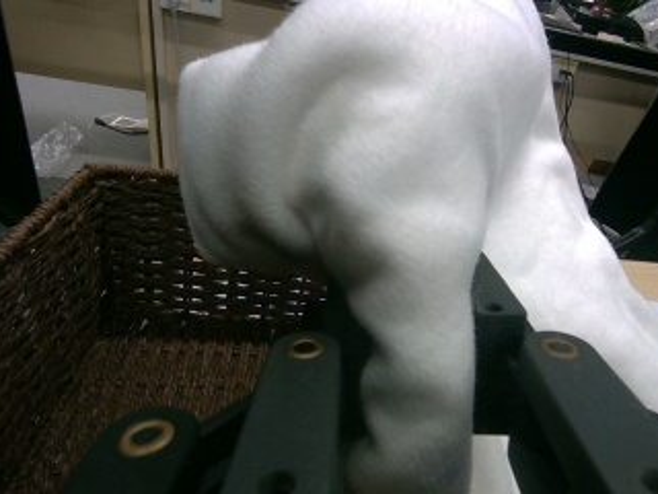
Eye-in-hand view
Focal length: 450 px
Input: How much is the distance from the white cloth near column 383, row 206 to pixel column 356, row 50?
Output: About 2.4cm
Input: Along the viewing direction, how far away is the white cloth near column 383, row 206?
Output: About 6.7cm
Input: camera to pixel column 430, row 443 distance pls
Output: About 7.0cm
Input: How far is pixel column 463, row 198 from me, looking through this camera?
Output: About 6.9cm
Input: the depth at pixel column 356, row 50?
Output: About 6.7cm
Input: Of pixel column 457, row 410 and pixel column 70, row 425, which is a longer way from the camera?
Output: Pixel column 70, row 425
